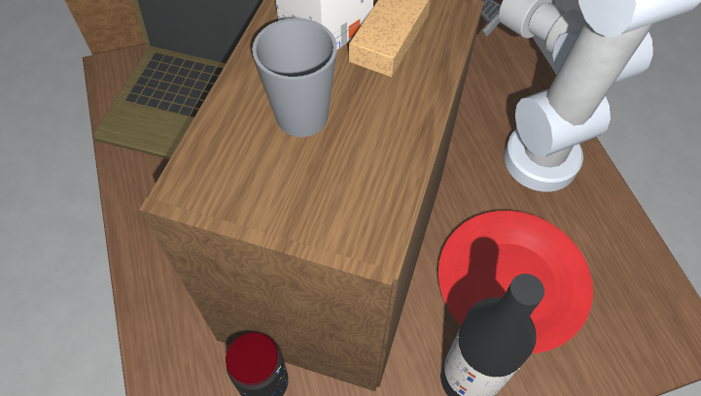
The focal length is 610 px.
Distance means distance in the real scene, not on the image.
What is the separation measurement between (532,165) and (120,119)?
2.148ft

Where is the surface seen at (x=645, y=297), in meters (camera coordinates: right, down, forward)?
(0.416, 0.141, 0.847)

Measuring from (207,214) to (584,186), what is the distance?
0.648 meters

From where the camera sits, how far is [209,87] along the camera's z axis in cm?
102.5

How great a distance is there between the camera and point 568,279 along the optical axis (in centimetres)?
85.0

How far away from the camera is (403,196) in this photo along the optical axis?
0.524 metres

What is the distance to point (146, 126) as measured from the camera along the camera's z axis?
984 millimetres

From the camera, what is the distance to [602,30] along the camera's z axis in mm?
655

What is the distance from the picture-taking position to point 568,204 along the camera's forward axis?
3.035ft

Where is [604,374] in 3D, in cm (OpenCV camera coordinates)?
(33.4, 23.2, 79.2)

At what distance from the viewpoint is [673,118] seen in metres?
1.840

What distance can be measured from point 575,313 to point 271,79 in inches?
21.91

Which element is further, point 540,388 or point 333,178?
point 540,388

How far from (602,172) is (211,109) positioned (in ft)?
2.149

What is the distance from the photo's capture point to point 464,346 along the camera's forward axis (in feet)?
2.087

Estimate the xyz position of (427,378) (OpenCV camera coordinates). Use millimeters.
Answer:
(100, 235, 790)

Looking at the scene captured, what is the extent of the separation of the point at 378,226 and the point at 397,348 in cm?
35.2

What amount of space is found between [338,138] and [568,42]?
43.7cm

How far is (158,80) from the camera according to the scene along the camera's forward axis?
103.4 centimetres
